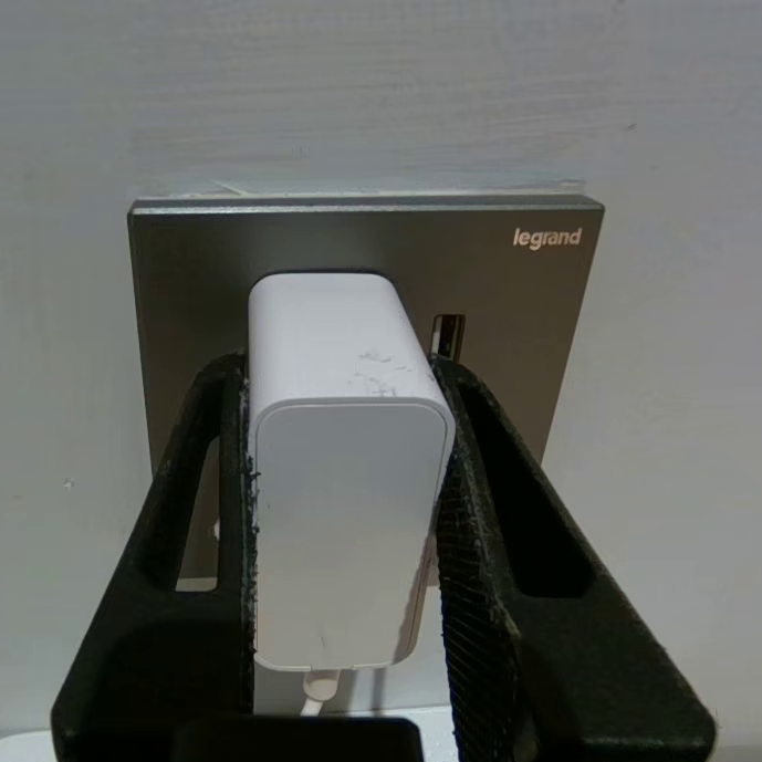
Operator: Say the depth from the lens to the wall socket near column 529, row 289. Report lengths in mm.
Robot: ~142 mm.
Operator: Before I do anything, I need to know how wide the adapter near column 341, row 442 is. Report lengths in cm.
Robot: ~2.9 cm.
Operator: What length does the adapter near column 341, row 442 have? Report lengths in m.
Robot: ~0.073 m.
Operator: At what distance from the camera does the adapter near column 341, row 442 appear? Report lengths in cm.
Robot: ~10.5 cm.
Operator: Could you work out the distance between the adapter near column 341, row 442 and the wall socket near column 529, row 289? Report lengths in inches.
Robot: ~2.5 in.
